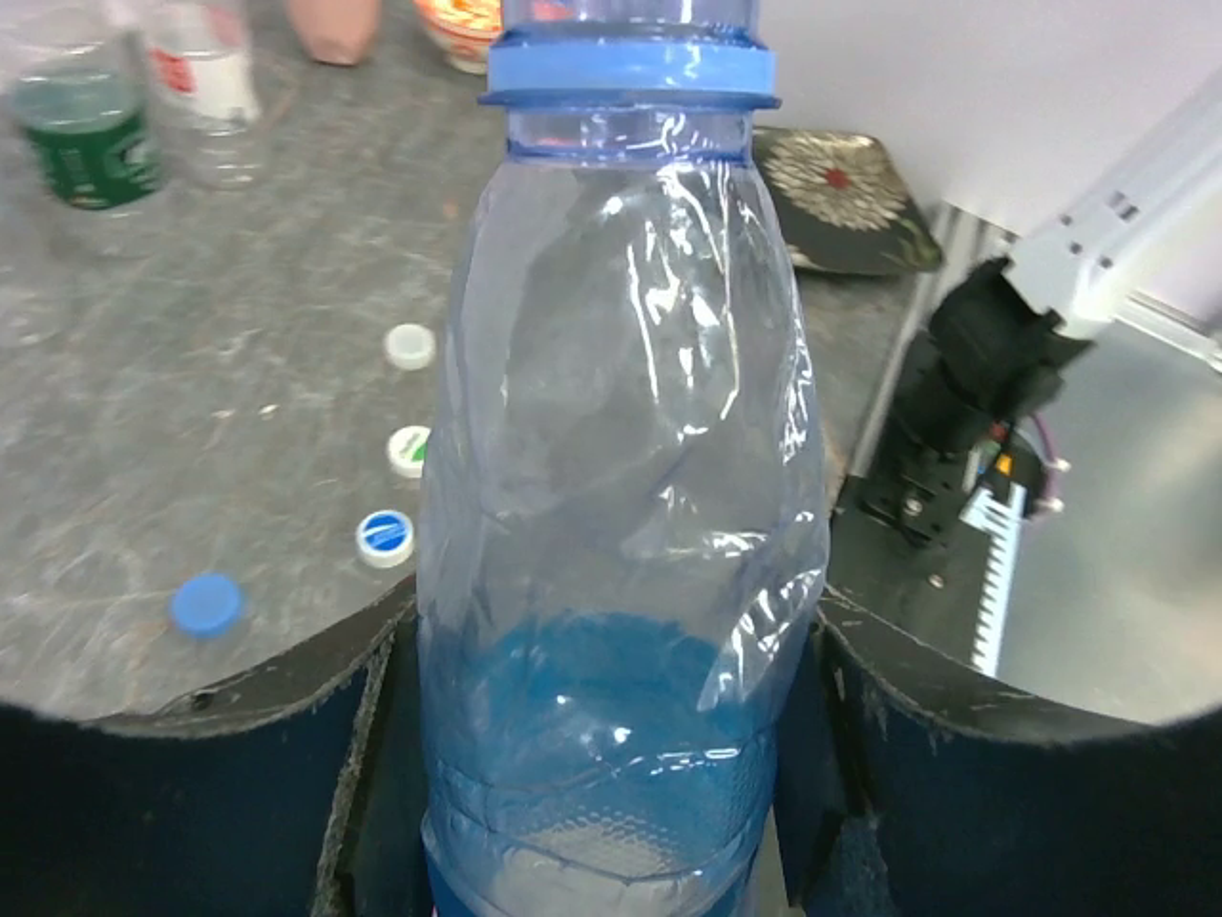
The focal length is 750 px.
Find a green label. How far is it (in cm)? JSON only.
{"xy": [100, 170], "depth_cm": 44.4}
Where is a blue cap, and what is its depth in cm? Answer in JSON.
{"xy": [205, 606], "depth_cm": 38.8}
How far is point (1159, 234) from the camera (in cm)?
38.2
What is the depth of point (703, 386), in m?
0.08
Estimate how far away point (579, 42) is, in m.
0.07
